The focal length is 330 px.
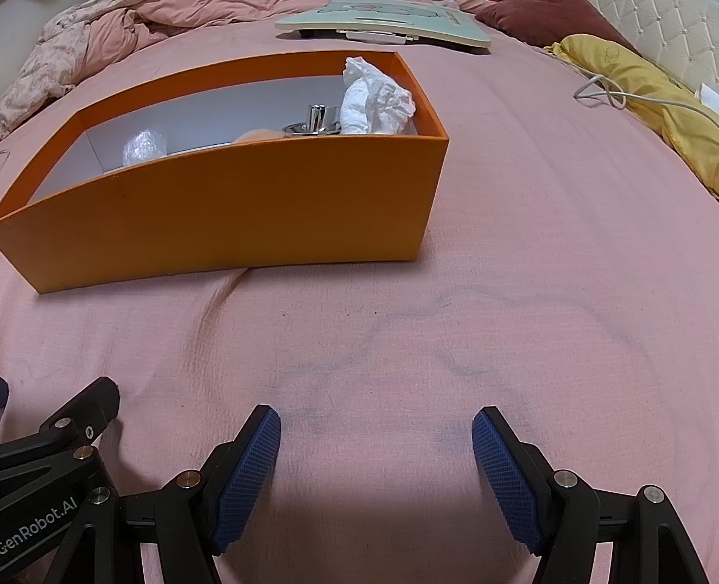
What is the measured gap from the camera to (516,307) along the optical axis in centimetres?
14.4

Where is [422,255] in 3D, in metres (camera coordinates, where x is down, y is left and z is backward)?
(-0.018, -0.031, -0.160)

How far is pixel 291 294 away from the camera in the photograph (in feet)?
0.474

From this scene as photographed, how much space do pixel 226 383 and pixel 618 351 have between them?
18.4 centimetres

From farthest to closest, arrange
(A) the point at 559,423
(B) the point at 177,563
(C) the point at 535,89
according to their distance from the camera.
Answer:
1. (C) the point at 535,89
2. (A) the point at 559,423
3. (B) the point at 177,563

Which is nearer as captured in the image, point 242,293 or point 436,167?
point 436,167

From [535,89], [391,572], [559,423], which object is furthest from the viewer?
[535,89]

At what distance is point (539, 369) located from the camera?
126mm

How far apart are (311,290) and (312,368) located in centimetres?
3.7

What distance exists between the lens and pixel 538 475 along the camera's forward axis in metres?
0.068

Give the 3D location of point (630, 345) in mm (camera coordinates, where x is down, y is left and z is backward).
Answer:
(24, -143, -132)

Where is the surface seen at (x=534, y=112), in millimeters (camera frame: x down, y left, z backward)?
(-207, -190, -297)

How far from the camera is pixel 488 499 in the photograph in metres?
0.096

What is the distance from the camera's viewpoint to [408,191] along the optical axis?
12.1cm

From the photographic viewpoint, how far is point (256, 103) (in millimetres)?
193

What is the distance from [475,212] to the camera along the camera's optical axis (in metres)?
0.181

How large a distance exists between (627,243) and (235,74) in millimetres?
287

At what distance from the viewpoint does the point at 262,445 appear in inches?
3.70

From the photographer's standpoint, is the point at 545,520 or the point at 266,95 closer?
the point at 545,520

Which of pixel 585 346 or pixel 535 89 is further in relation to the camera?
pixel 535 89

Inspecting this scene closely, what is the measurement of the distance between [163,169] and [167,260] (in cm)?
5.3

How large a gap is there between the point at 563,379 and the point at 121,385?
19.5 centimetres

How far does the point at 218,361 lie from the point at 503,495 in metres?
0.115
